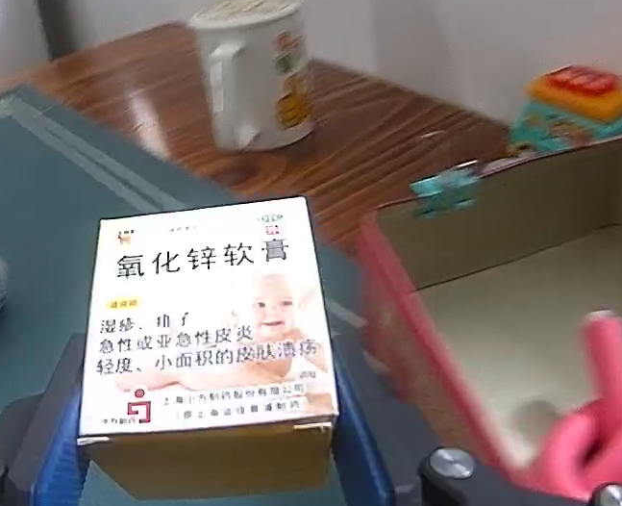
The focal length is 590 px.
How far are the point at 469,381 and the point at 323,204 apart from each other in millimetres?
163

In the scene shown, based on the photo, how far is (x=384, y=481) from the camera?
7.9cm

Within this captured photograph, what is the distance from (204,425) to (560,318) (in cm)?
21.0

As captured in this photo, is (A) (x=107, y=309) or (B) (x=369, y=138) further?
(B) (x=369, y=138)

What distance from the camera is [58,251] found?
0.347m

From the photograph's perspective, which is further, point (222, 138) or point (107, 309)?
point (222, 138)

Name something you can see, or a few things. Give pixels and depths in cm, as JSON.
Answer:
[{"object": "red container", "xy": [416, 313], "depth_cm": 19.2}, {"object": "small medicine box", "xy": [210, 322], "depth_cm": 10.4}, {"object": "pink knotted tube", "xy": [604, 428], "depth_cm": 18.2}]

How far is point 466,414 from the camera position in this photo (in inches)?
6.37

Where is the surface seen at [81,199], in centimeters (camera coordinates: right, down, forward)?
(-16.4, -3.7, 39.8)

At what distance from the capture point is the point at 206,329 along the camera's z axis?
0.103 metres

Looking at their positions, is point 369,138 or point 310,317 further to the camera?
point 369,138

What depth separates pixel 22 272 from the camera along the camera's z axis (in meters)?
0.332

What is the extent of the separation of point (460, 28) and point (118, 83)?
0.391 meters

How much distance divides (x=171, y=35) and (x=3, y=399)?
65.1 cm

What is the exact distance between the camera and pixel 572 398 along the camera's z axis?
8.60 inches

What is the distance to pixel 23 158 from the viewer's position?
0.475 meters

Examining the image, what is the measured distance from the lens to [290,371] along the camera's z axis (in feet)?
0.323

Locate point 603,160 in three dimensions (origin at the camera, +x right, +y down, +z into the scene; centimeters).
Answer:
(15.2, -4.3, 27.4)
